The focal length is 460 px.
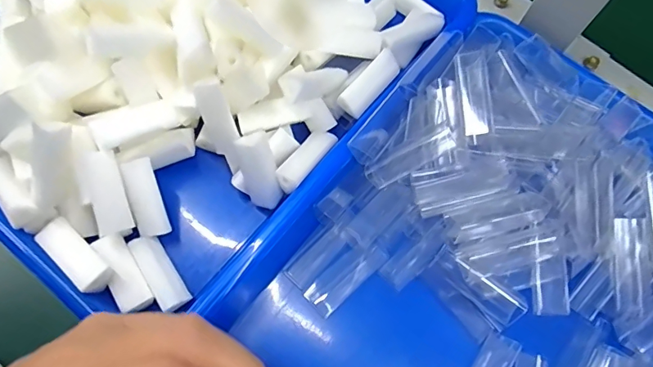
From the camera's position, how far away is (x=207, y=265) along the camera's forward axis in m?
0.28

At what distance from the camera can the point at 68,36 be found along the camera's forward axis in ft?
0.85

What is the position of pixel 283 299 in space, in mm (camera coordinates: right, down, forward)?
(-26, 70, 274)

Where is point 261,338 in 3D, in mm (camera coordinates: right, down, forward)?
(-38, 91, 266)

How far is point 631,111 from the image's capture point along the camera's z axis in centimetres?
29.1

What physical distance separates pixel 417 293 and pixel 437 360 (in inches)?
1.56

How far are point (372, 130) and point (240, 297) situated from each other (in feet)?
0.42

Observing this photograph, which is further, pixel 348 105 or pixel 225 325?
pixel 348 105

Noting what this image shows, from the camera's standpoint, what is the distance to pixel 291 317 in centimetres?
27.2

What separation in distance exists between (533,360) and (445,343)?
5.0 centimetres

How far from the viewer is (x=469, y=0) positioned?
0.33 m

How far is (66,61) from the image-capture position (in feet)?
0.86

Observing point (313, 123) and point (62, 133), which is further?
point (313, 123)

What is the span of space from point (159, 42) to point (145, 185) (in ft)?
0.28

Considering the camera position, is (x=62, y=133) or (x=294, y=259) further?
(x=294, y=259)

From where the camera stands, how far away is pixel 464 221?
27.8cm

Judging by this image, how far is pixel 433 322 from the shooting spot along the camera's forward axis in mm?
272

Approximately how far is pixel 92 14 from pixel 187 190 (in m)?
0.12

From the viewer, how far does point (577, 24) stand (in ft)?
1.03

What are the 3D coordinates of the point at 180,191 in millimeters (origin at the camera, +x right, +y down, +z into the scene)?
(-96, 5, 299)

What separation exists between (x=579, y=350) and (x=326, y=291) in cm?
15.2
